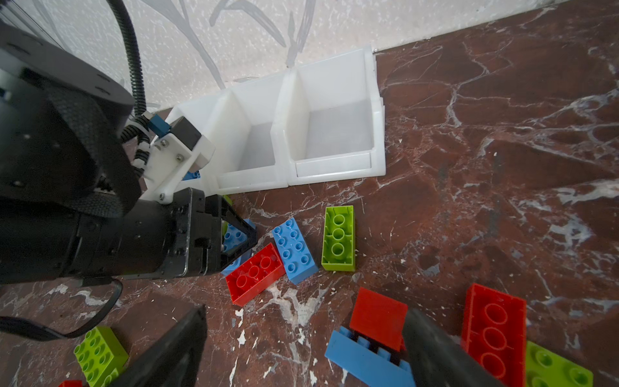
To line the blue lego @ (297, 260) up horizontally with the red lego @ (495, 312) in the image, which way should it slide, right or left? right
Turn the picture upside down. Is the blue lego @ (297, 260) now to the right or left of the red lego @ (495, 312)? right
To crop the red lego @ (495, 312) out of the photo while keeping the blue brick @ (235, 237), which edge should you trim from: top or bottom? bottom
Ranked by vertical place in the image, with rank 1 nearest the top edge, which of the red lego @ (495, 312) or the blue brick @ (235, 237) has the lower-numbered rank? the blue brick
